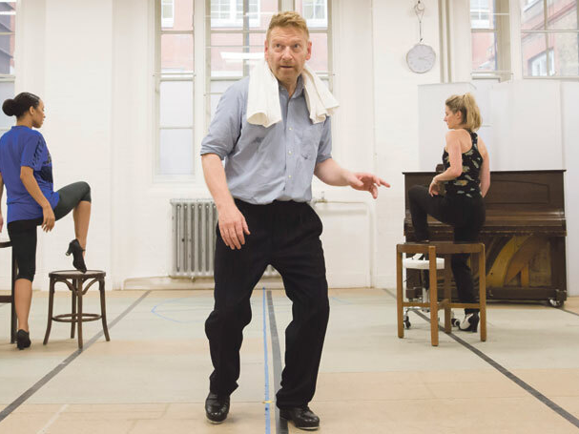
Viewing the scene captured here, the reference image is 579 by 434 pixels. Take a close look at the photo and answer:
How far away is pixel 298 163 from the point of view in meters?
2.19

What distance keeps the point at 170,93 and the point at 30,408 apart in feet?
16.4

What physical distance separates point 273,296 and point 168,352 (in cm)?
254

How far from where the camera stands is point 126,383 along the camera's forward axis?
9.42 ft

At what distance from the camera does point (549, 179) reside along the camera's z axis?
202 inches

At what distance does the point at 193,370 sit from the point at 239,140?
1.42 meters

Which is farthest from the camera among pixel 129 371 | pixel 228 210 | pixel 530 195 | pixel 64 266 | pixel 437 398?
pixel 64 266

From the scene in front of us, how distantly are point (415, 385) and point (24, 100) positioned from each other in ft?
8.88

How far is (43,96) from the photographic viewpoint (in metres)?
6.58

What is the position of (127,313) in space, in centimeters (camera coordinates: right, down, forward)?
(-130, 77, 509)

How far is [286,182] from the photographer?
2150mm

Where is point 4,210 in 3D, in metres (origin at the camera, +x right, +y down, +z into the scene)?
(-2.99, -0.07, 6.68)

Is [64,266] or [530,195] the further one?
[64,266]

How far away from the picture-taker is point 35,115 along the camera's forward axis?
377cm

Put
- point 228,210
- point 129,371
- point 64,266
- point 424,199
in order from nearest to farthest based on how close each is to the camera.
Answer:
point 228,210 < point 129,371 < point 424,199 < point 64,266

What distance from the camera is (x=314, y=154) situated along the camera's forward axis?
2.23 metres

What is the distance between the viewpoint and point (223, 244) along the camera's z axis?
7.09 feet

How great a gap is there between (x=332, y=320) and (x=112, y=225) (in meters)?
2.98

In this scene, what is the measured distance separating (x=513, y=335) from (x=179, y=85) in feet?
15.0

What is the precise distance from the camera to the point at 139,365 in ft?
10.6

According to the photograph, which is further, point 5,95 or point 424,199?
point 5,95

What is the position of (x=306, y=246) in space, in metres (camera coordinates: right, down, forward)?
(0.06, 0.10, 2.19)

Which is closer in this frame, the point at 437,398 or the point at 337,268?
the point at 437,398
